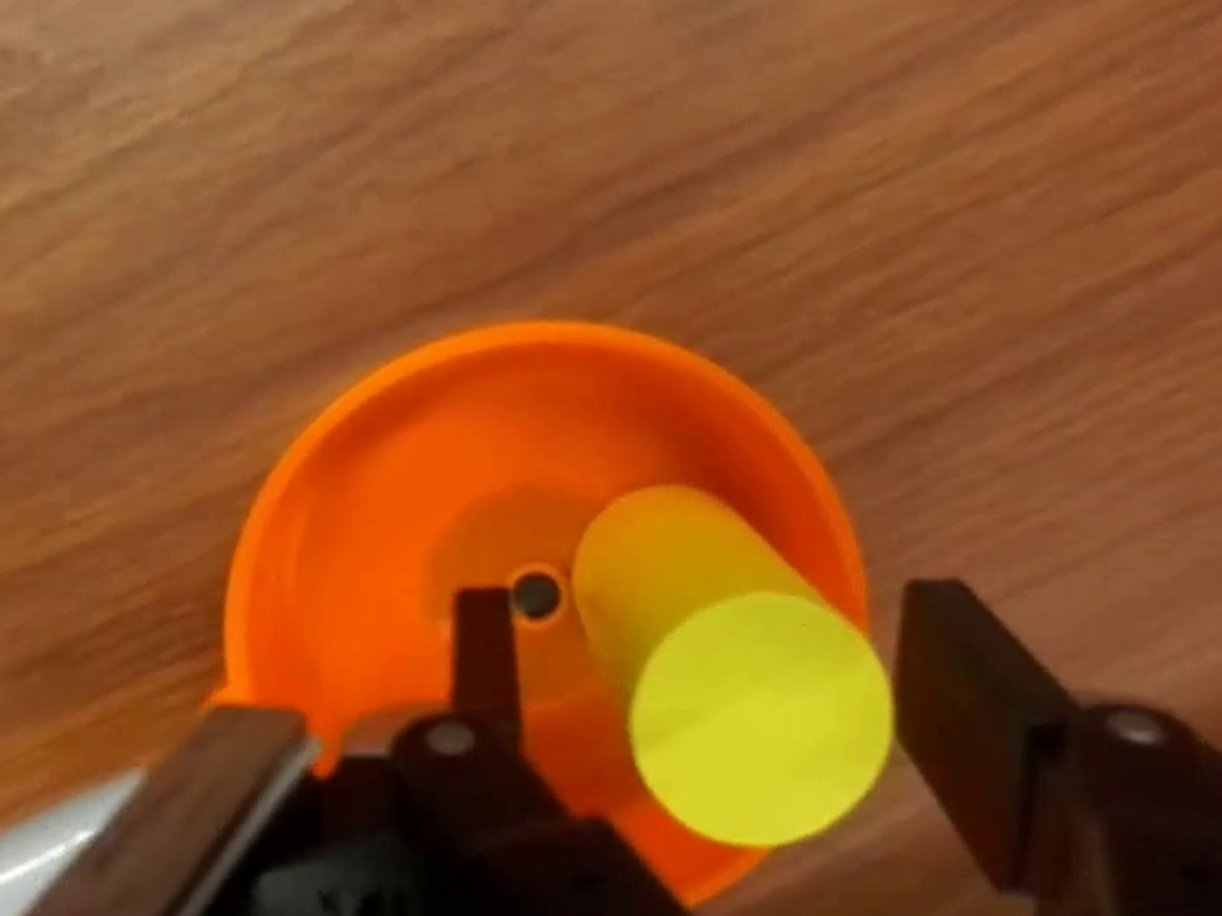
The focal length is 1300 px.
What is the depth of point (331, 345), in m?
0.202
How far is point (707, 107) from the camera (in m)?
0.195
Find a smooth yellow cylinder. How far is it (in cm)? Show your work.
Position in the image: (742, 669)
Edges: (633, 753), (804, 582)
Size in the image = √((804 − 633)² + (753 − 582)²) = 242 px
Actual size ≈ 2.6 cm
Depth = focal length × actual size / size in the image = 1300 × 2.6 / 242 = 14.0 cm
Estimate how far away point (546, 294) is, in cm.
20.1
